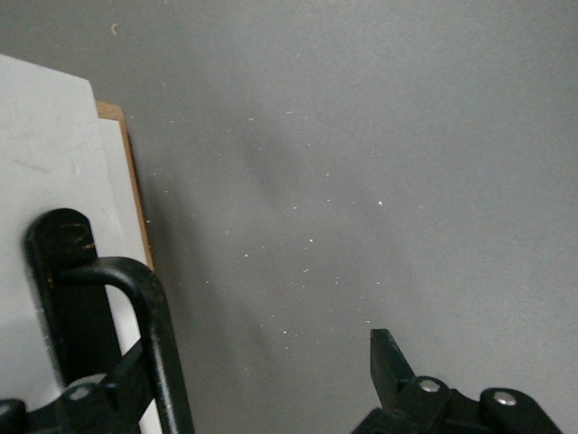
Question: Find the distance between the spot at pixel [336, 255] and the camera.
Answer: I'd say 11.0 inches.

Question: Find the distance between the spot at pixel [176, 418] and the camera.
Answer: I'd say 5.2 inches.

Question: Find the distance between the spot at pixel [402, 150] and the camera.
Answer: I'd say 10.1 inches.

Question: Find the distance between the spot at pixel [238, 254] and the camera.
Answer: I'd say 11.5 inches.

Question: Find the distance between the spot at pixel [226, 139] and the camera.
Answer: I'd say 10.8 inches.

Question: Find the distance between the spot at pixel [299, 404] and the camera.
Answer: I'd say 12.2 inches.

